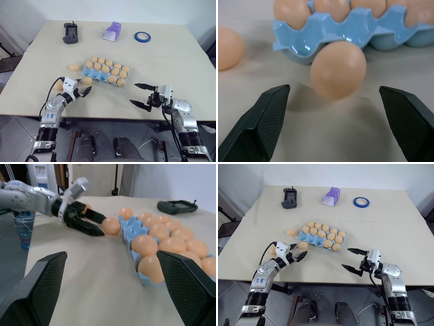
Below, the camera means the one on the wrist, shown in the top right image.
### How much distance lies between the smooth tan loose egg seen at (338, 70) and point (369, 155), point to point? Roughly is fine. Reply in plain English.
roughly 6 centimeters

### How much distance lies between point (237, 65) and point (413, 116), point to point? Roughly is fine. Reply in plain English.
roughly 17 centimeters

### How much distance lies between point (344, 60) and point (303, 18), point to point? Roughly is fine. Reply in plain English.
roughly 9 centimeters

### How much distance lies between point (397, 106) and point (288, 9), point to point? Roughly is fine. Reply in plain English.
roughly 14 centimeters

